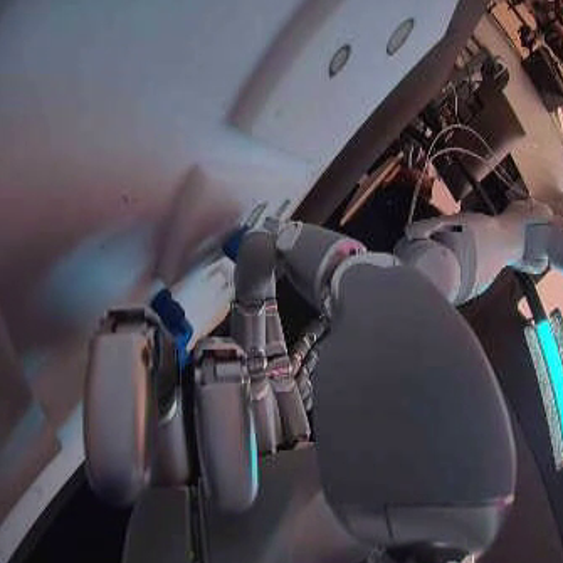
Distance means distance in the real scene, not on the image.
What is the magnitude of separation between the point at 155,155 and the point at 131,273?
45mm

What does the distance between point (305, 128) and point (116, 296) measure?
11.2cm

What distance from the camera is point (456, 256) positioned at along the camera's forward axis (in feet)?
0.785

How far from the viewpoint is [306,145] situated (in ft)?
0.427

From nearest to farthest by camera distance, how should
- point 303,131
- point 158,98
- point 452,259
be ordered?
point 158,98
point 303,131
point 452,259

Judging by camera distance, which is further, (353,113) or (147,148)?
(353,113)

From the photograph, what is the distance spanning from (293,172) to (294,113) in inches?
2.33

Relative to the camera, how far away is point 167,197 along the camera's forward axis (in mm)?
80

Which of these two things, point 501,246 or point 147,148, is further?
point 501,246

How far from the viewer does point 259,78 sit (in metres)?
0.070

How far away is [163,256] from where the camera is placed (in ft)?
0.329

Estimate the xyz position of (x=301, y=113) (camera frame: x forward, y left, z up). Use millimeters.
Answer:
(98, -8, 65)

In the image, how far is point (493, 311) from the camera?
1823 mm

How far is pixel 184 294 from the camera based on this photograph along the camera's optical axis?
0.507ft

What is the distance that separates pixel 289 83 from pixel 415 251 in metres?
0.232

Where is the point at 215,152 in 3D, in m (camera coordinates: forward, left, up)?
(0.085, 0.027, 0.042)

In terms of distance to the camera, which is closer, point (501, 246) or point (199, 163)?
point (199, 163)

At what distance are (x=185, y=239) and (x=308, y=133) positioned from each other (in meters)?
0.080

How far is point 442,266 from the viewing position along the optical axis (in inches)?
8.67

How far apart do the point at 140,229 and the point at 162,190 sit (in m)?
0.015

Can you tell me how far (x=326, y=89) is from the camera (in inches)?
3.81

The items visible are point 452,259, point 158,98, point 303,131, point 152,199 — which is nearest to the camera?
point 158,98

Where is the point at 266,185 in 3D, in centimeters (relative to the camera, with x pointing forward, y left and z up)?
(13.3, 1.0, 4.6)
